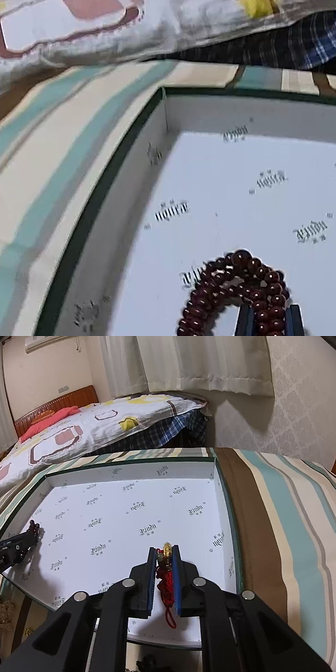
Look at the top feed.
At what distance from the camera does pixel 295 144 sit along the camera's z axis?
0.210m

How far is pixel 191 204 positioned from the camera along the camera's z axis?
0.180 m

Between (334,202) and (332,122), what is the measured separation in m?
0.060

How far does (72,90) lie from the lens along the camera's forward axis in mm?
334

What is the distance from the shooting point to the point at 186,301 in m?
0.137

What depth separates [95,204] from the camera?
0.148 meters

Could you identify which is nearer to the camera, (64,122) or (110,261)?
(110,261)

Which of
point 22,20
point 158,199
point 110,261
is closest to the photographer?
point 110,261

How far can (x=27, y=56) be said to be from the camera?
43.0cm

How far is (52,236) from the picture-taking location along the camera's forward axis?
0.179 meters

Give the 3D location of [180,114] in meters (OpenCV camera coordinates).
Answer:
(0.007, -0.036, 0.226)

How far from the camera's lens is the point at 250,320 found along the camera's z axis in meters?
0.094

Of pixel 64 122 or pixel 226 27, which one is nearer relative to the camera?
pixel 64 122

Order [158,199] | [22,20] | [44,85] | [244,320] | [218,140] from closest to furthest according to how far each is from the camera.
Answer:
[244,320] → [158,199] → [218,140] → [44,85] → [22,20]

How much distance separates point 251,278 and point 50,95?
29.0cm

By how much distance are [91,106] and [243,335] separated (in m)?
0.246

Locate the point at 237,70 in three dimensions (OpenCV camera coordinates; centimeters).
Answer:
(7.1, -11.0, 36.0)

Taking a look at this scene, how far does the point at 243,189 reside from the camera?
0.604ft

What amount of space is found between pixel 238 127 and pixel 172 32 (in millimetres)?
355

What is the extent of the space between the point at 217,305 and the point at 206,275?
0.016m

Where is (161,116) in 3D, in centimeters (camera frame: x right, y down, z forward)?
(-0.5, -3.3, 22.2)

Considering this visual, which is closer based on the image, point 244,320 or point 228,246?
point 244,320

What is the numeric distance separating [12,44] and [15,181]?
334 mm
